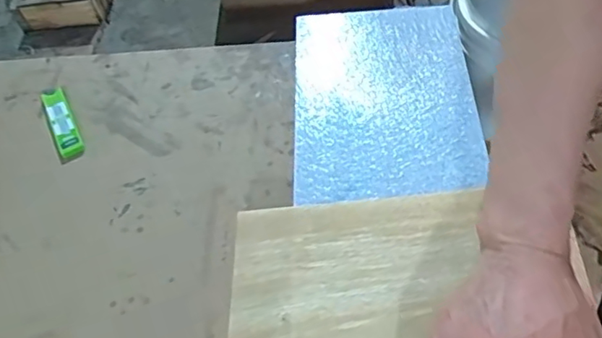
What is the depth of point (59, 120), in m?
0.650
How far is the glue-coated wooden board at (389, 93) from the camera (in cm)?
62.8
